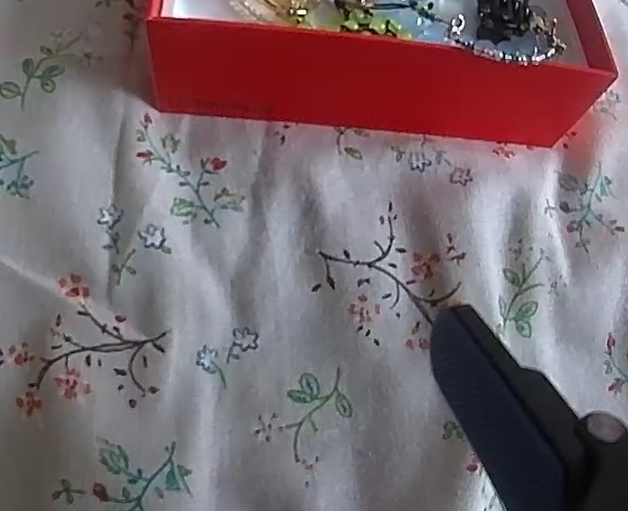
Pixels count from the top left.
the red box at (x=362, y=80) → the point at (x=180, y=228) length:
0.08 meters
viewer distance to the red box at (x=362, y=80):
0.19 meters
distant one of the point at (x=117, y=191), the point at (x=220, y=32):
the point at (x=117, y=191)
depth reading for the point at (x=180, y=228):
0.19 meters
